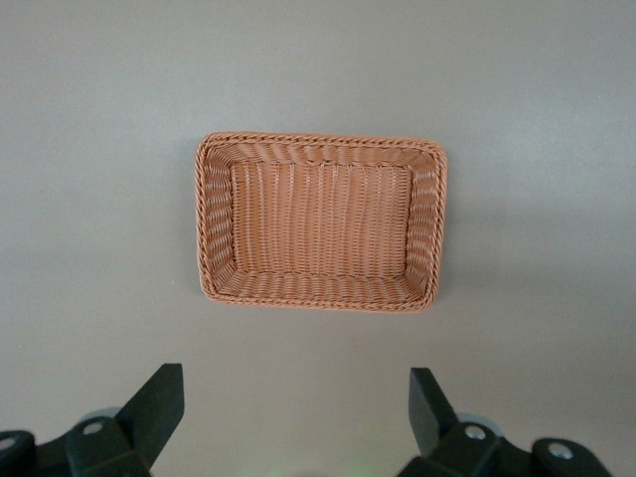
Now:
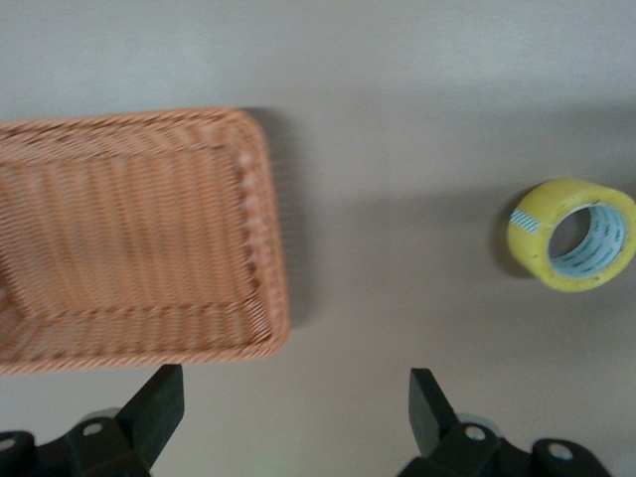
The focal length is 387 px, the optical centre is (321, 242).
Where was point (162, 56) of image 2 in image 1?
[377, 108]
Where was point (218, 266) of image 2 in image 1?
[380, 250]
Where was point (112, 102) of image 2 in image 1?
[338, 132]
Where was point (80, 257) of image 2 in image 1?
[286, 232]
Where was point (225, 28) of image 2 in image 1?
[419, 97]
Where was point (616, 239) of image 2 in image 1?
out of view
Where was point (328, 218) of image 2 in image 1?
[462, 224]
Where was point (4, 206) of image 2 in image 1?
[248, 190]
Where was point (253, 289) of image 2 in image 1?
[403, 269]
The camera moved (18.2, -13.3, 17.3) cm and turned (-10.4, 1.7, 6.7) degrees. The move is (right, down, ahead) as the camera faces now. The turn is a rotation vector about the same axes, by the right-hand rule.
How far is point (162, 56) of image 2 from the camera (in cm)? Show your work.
Match in image 1: (377, 108)
Lens distortion: small
Without the rotation = (377, 108) rotated by (10.4, -1.7, -6.7) degrees = (348, 18)
Disparity in x = 348 - 162 = 186 px
Pixels from centre = 348 - 321 = 27 px
Depth = (focal length × move right - pixels from centre × move ahead) / disparity = (387 × 18.2 - 27 × 17.3) / 186 = (7043.4 - 467.1) / 186 = 6576.3 / 186 = 35.4 cm
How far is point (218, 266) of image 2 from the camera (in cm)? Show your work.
Match in image 1: (380, 250)
Lens distortion: small
Without the rotation = (380, 250) rotated by (10.4, -1.7, -6.7) degrees = (365, 173)
Disparity in x = 365 - 218 = 147 px
Pixels from centre = 365 - 321 = 44 px
Depth = (focal length × move right - pixels from centre × move ahead) / disparity = (387 × 18.2 - 44 × 17.3) / 147 = (7043.4 - 761.2) / 147 = 6282.2 / 147 = 42.7 cm
